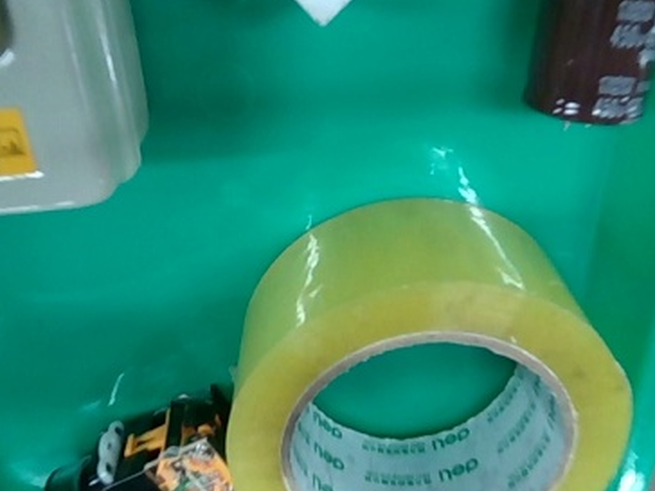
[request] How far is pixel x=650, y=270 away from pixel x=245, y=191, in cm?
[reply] 11.6 centimeters
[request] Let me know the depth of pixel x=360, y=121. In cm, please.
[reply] 18.8 centimeters
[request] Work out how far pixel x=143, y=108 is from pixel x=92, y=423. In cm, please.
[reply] 11.9 centimeters
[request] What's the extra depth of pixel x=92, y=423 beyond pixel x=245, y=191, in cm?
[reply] 3.8 centimeters
